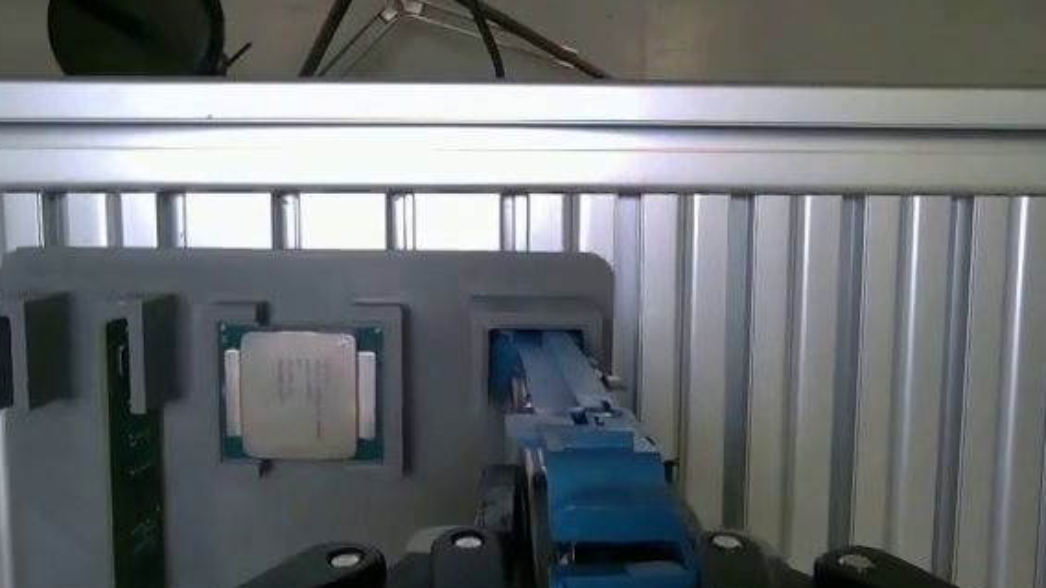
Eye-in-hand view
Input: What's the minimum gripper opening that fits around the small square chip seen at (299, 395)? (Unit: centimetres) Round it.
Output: That'd be about 5 centimetres.
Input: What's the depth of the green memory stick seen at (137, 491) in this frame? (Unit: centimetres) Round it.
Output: Approximately 24 centimetres.
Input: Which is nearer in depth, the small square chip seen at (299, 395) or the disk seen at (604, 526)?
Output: I'd say the disk.
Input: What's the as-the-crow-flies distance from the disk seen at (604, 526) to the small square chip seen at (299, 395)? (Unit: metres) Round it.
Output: Estimated: 0.15 metres.
